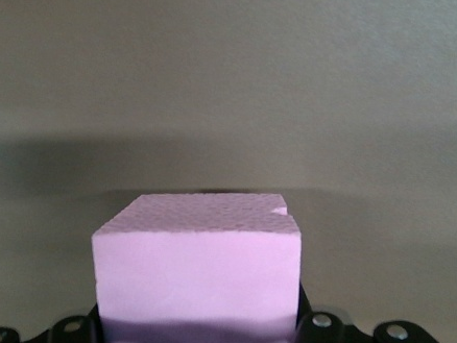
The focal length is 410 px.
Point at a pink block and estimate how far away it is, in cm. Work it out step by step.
Position in the image: (198, 270)
Endpoints: (96, 288), (297, 288)
Size in pixels = 297 - 96 = 201 px
Actual size ~ 5.5 cm
Depth = focal length * actual size / size in pixels = 410 * 5.5 / 201 = 11.2 cm
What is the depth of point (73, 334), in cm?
10.9
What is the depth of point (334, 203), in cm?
20.8
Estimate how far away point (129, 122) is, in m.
0.211
